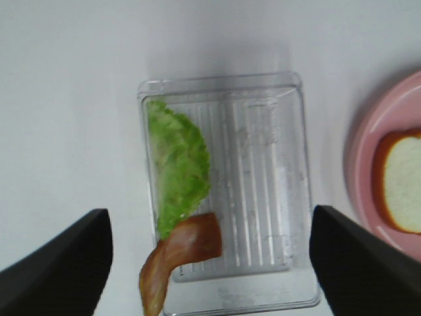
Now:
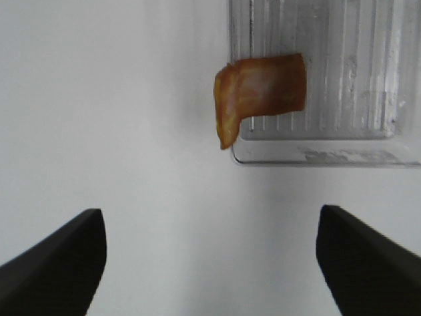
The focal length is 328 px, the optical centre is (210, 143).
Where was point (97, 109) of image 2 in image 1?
hidden
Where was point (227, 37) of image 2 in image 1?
[157, 203]
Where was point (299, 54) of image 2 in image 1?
[213, 213]
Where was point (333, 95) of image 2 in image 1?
[243, 241]
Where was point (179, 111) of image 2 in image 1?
[121, 264]
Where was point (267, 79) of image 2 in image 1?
[190, 234]
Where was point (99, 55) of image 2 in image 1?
[51, 225]
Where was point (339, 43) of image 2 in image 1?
[242, 202]
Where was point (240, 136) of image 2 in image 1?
[173, 280]
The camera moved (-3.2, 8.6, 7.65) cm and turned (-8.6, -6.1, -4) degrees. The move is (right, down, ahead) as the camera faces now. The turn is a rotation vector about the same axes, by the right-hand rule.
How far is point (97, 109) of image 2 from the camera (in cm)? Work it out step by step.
Match in image 1: hidden, so can't triangulate
Depth ~ 26.3 cm
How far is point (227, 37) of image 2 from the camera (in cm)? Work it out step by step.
Match in image 1: (157, 203)
Lens distortion: small
With the camera's turn undone = (157, 203) rotated by (8.6, 6.1, 4) degrees = (191, 150)
Parallax in y = 150 - 37 = 113 px
Pixels from centre = 150 - 143 = 7 px
Depth = (focal length * move down - pixels from centre * move ahead) / parallax = (328 * 8.6 - 7 * 7.65) / 113 = (2820.8 - 53.55) / 113 = 2767.25 / 113 = 24.5 cm
